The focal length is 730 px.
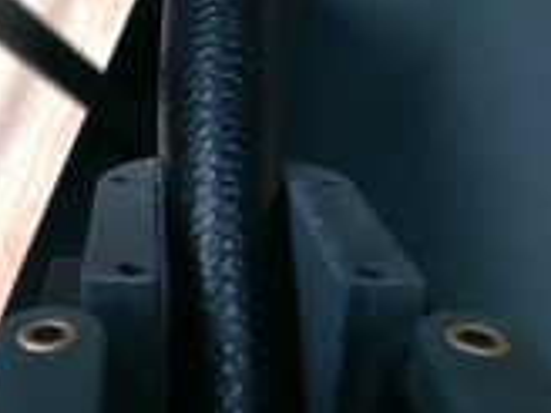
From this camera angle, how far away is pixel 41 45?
0.174 metres

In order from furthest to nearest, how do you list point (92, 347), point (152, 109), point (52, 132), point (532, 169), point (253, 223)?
point (52, 132) > point (152, 109) > point (532, 169) > point (253, 223) > point (92, 347)

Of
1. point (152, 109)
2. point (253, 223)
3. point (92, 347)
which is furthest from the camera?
point (152, 109)

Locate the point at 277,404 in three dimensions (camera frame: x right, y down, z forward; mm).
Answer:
(0, 24, 89)

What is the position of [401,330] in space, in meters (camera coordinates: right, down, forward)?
(0.013, 0.013, 0.080)

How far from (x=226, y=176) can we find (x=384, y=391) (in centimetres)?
3.5

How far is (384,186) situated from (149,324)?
0.133m

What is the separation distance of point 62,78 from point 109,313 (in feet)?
0.406

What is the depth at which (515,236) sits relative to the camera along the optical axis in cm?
18.5

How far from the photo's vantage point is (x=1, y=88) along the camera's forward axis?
27.2 centimetres

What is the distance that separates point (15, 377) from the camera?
0.063m

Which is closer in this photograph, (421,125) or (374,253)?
(374,253)

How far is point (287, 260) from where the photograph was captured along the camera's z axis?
9.8 cm

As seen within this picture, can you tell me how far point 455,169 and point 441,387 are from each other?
134mm

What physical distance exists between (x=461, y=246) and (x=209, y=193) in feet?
0.348

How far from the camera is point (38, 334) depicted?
0.071 meters

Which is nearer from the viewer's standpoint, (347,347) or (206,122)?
(347,347)

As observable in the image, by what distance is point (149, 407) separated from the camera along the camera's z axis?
0.079 m

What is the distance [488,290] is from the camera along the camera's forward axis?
0.183 metres

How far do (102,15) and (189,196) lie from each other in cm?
18.8

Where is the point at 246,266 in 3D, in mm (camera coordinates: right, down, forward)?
(-4, 8, 94)

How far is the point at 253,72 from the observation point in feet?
0.372

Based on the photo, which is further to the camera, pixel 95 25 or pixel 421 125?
pixel 95 25
